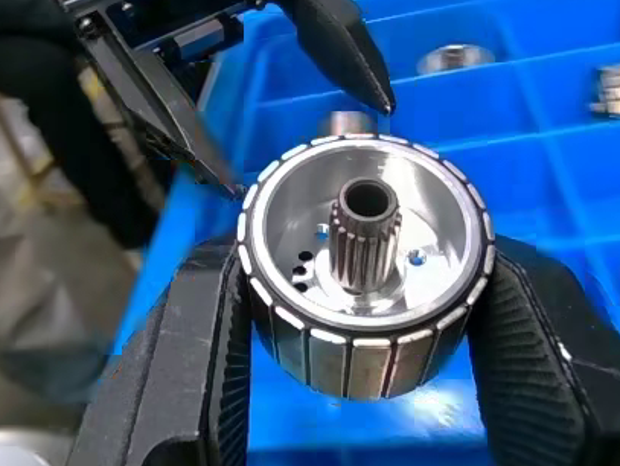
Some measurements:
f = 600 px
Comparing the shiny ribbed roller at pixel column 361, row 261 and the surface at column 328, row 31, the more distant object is the surface at column 328, row 31.
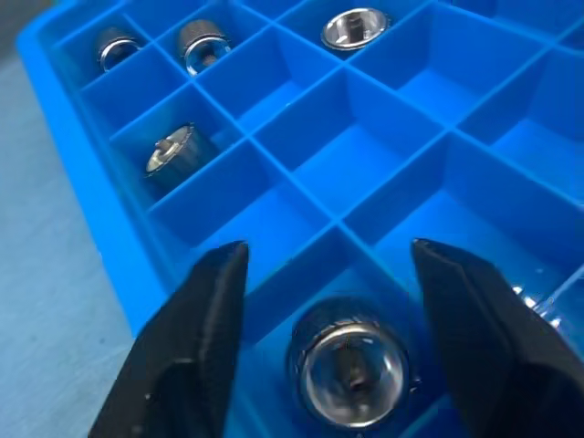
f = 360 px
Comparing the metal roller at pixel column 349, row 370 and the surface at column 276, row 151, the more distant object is the surface at column 276, row 151.
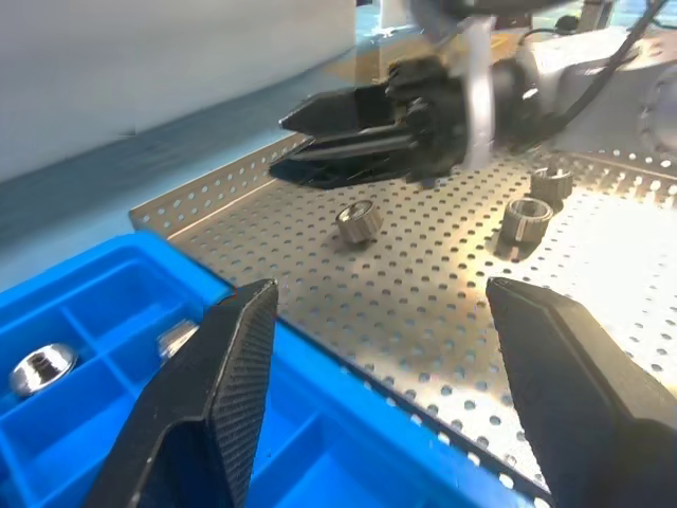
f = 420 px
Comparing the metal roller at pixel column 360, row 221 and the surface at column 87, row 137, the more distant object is the surface at column 87, row 137.
